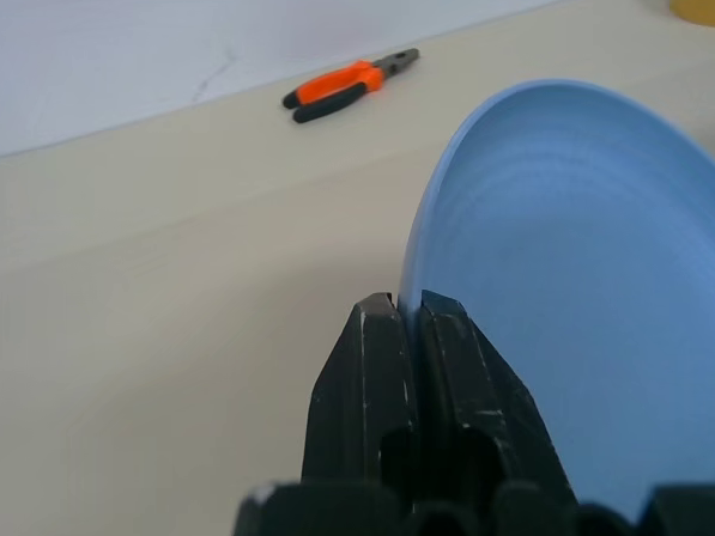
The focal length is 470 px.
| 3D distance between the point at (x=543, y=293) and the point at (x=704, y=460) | 0.08 m |
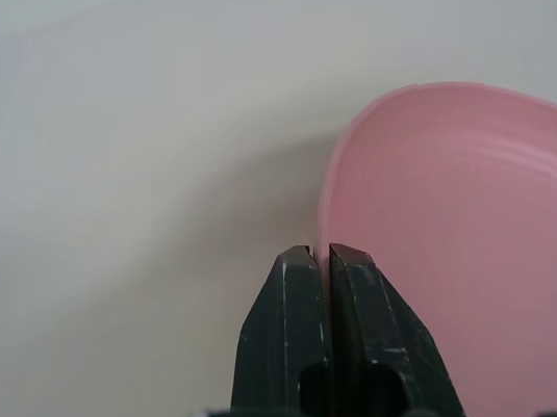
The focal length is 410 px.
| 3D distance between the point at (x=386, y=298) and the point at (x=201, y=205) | 0.12 m |
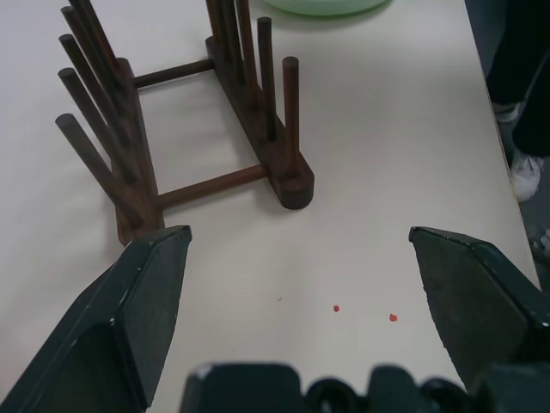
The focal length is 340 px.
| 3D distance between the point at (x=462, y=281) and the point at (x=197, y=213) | 0.16 m |
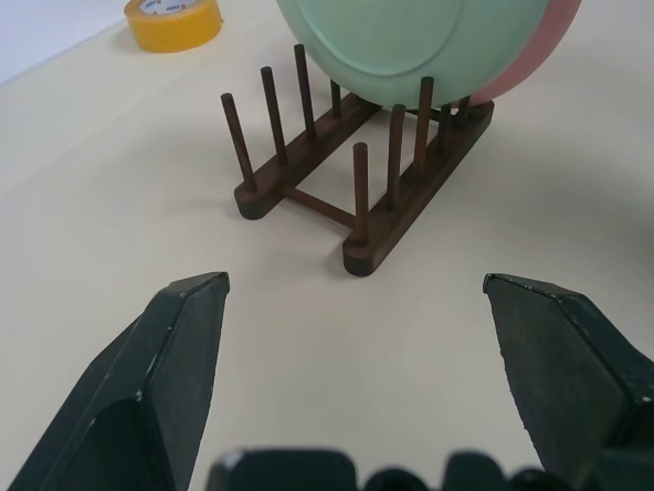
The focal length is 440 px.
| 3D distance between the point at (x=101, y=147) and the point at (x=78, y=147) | 0.02 m |
